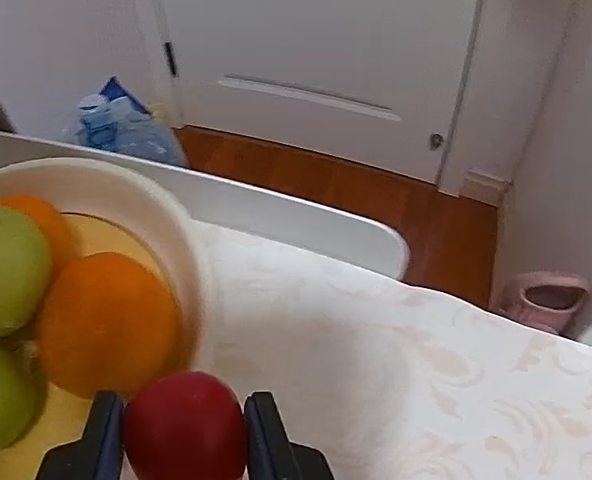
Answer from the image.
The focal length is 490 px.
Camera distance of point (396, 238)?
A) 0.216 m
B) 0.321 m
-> A
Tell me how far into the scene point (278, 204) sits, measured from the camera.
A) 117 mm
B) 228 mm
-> B
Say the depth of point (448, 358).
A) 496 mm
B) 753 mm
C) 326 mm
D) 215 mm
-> D
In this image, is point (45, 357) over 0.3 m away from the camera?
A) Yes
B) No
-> B
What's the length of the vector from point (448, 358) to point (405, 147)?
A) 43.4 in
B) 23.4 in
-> A
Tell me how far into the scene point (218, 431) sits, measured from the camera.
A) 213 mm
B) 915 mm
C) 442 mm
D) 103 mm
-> D
